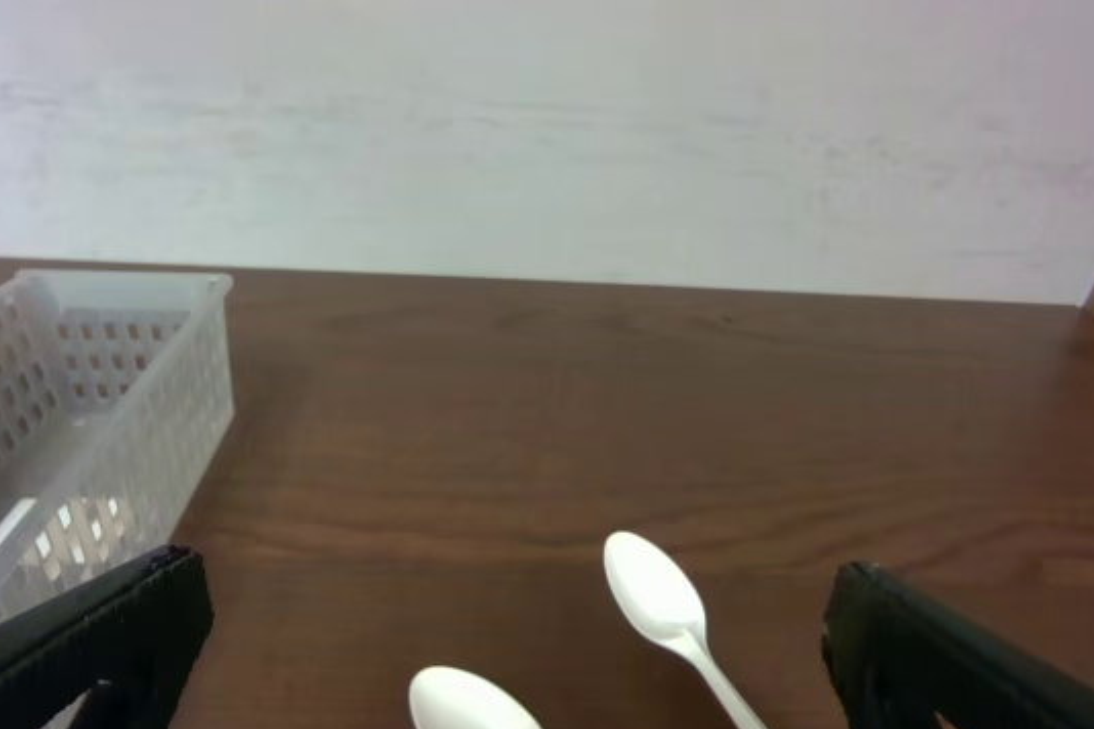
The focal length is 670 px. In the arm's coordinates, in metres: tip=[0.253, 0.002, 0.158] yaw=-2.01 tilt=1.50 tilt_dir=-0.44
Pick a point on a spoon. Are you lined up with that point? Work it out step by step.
Spoon: at (461, 707)
Going straight down, the gripper lands: below the image
Offset right in the image: about -0.021 m
Offset up in the image: about 0.094 m
Image right, in the arm's axes = (cos(yaw), sin(yaw)) = (cos(-2.01), sin(-2.01)) = (-0.425, -0.905)
Image up, in the arm's axes = (-sin(yaw), cos(yaw)) = (0.905, -0.425)
Move = offset right * image right + offset up * image up = -0.021 * (-0.425, -0.905) + 0.094 * (0.905, -0.425) = (0.094, -0.021) m
Target = tip + move = (0.253, 0.002) + (0.094, -0.021) = (0.347, -0.019) m
Length of the move = sqrt(0.094^2 + (-0.021)^2) = 0.096 m
Lined up (within 0.02 m)? 0.096 >= 0.02, so no
